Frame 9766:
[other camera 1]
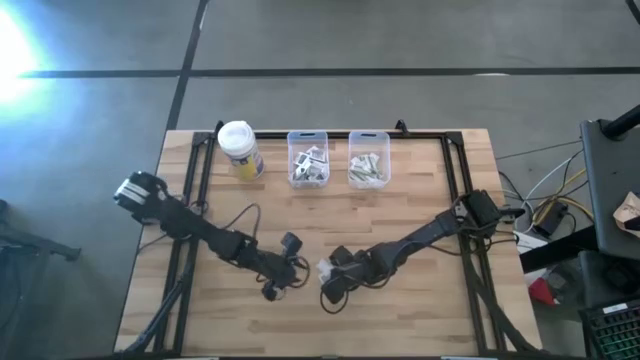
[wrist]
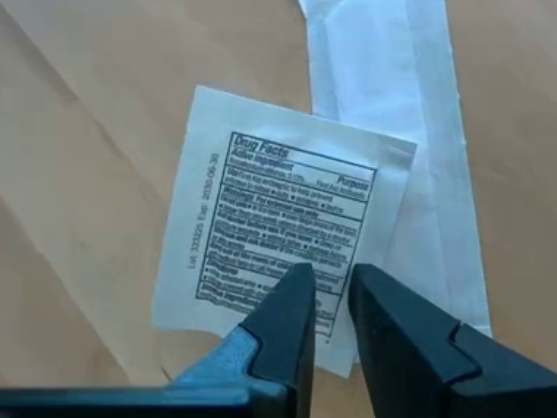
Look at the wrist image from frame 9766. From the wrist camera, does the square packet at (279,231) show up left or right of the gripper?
left
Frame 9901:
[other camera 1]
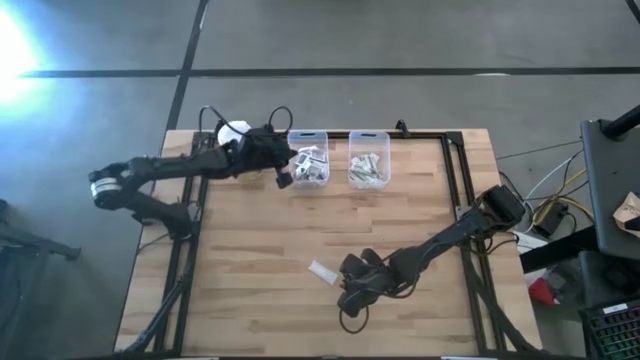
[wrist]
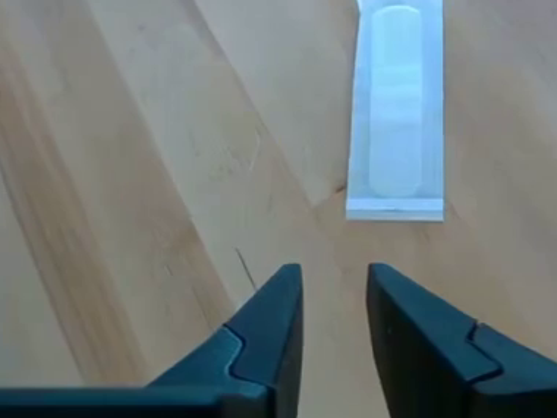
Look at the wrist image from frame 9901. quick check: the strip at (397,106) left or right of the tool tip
right
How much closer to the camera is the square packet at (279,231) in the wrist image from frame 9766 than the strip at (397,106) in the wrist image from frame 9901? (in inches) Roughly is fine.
3 in
